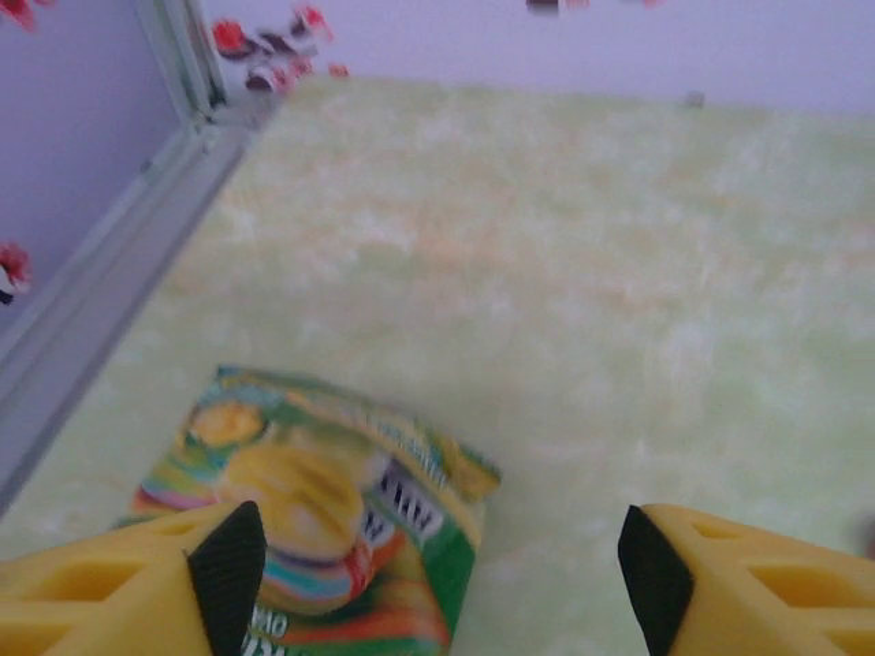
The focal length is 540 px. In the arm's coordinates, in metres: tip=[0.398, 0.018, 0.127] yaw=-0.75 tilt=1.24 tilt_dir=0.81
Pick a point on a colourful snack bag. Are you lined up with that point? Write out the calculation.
Colourful snack bag: at (315, 526)
Going straight down, the gripper lands at: (439, 627)
Error right in the picture ≈ -0.041 m
Error up in the picture ≈ 0.027 m
Picture right, in the arm's axes = (cos(yaw), sin(yaw)) = (cos(-0.75), sin(-0.75)) = (0.732, -0.682)
Picture up, in the arm's axes = (-sin(yaw), cos(yaw)) = (0.682, 0.732)
Move = error right × picture right + error up × picture up = -0.041 × (0.732, -0.682) + 0.027 × (0.682, 0.732) = (-0.012, 0.048) m
Goal = tip + move = (0.398, 0.018) + (-0.012, 0.048) = (0.386, 0.066) m
Distance to move = √((-0.012)² + 0.048²) = 0.049 m
Lined up (within 0.02 m)? 0.049 ≥ 0.02, so no
